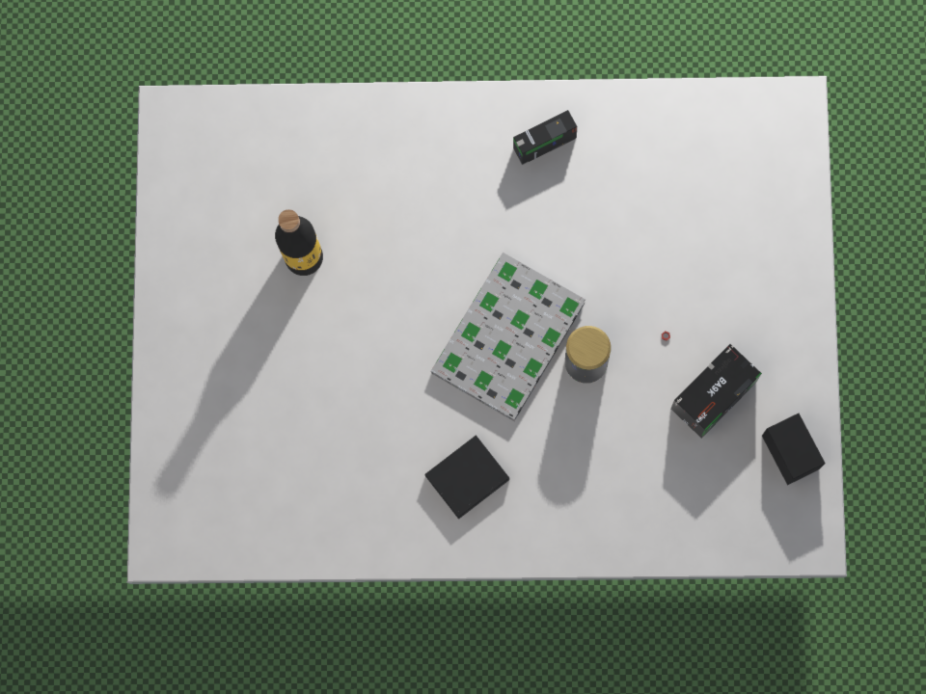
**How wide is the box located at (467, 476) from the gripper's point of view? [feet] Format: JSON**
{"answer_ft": 0.3}

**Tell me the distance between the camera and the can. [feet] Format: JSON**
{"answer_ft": 10.5}

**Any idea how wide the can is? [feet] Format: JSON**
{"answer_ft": 0.2}

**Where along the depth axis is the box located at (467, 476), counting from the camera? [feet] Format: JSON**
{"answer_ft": 10.7}

